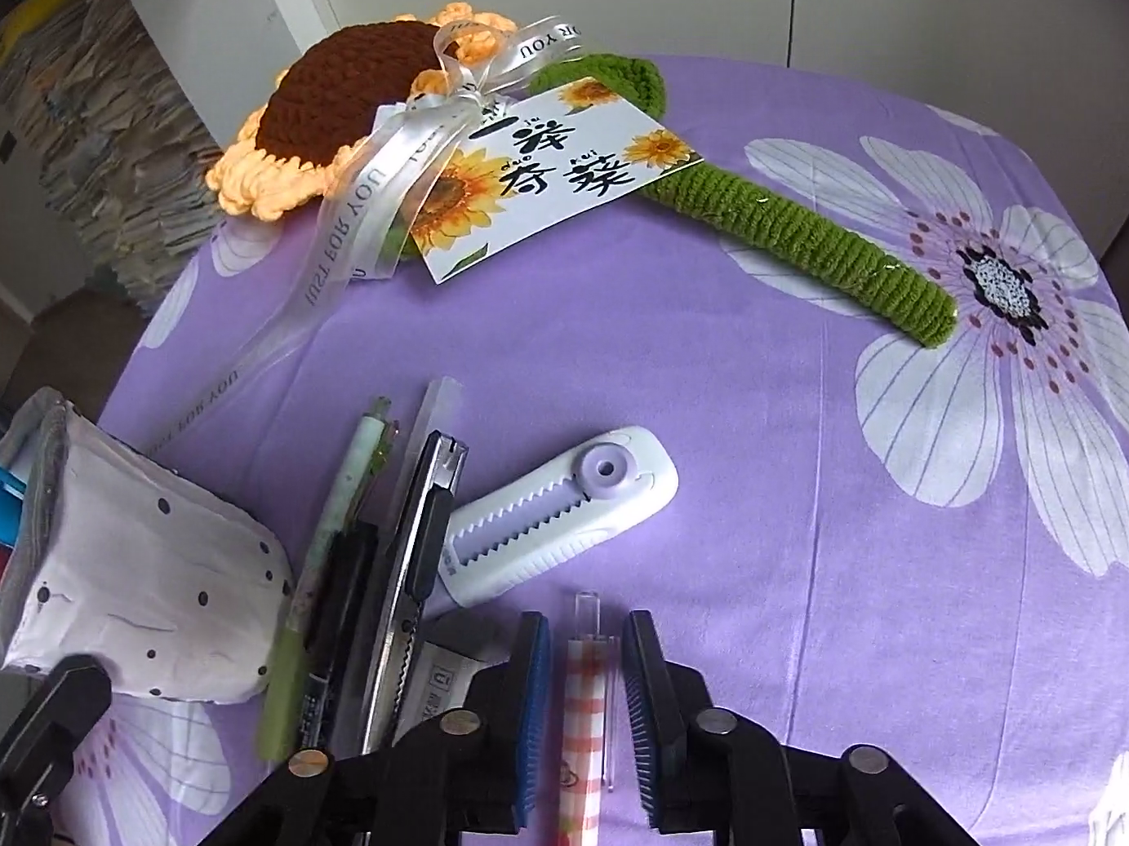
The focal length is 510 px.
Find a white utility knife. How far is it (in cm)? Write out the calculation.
Pixel: (562, 509)
Edge pixels: (438, 572), (668, 453)
Apparent span = √((668 − 438)² + (572 − 453)²) = 259 px
Real span ≈ 6.7 cm
Distance from the camera = focal length × real span / apparent span = 510 × 6.7 / 259 = 13.2 cm
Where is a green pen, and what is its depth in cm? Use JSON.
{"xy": [317, 555], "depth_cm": 13.8}
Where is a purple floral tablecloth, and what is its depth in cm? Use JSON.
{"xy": [790, 426], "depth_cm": 14.3}
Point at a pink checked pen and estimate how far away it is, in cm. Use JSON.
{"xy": [579, 763], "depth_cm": 11.0}
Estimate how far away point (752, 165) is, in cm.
19.1
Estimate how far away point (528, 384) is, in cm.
16.0
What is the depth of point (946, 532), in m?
0.124
